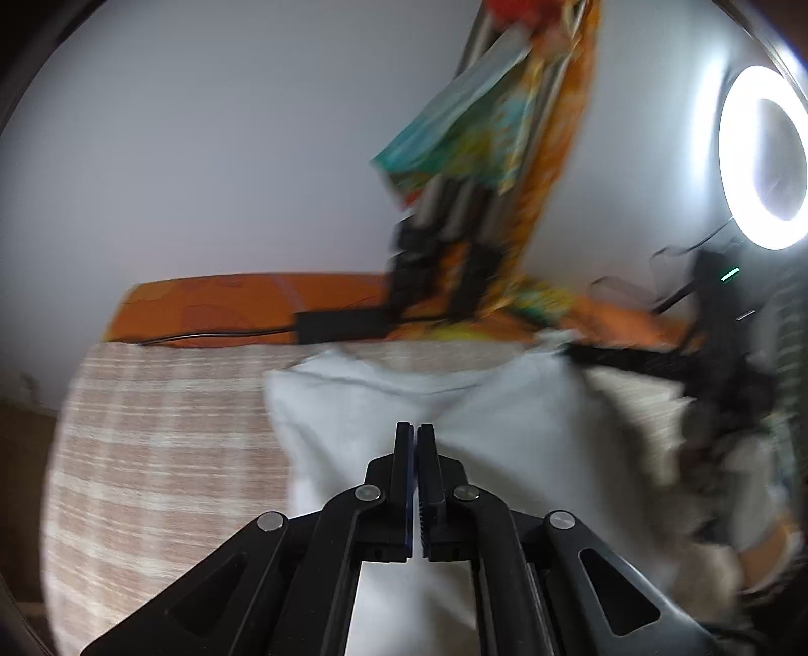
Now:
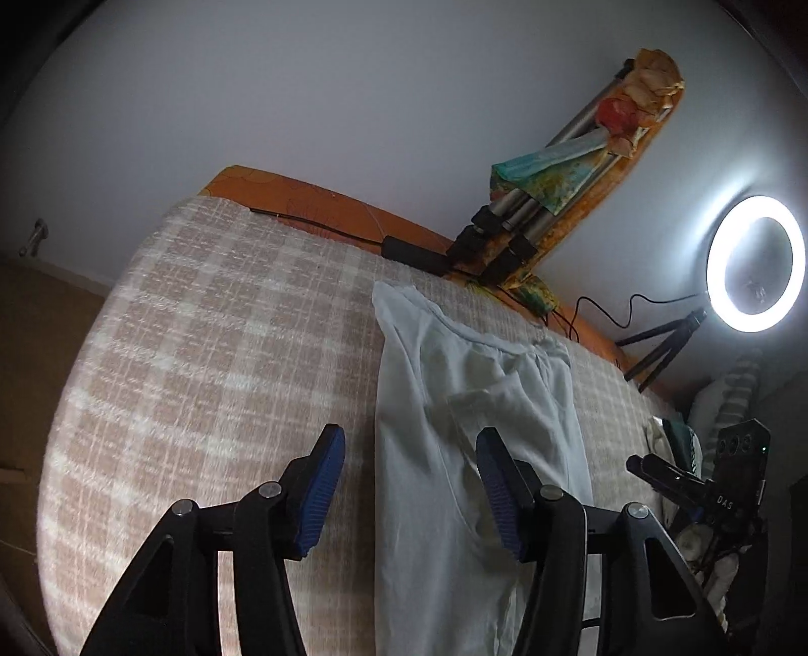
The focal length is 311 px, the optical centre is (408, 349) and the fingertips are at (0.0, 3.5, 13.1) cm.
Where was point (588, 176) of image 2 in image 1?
[526, 113]
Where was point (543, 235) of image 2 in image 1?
[507, 226]
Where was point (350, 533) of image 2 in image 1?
out of view
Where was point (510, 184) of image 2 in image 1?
[417, 176]
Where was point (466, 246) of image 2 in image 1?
[406, 286]
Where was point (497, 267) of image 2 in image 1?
[465, 292]
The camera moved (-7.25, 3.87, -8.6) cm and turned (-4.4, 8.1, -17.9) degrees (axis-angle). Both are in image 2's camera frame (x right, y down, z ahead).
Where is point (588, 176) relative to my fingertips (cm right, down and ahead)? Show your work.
In image 1: (526, 113)
Lens distortion: too large to triangulate
Depth ≈ 20.3 cm
Right of the camera ≈ 15.4 cm
Down from the camera ≈ -14.8 cm
Offset = (right, down, depth) - fingertips = (15.4, -14.8, 20.3) - (0.0, 3.5, 13.1) = (15.4, -18.3, 7.2) cm
Between the fingers? no
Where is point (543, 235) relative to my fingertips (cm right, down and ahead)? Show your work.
In image 1: (507, 226)
Lens distortion: too large to triangulate
Depth ≈ 27.9 cm
Right of the camera ≈ 13.7 cm
Down from the camera ≈ -11.5 cm
Offset = (right, down, depth) - fingertips = (13.7, -11.5, 27.9) - (0.0, 3.5, 13.1) = (13.7, -15.0, 14.8) cm
Between the fingers? no
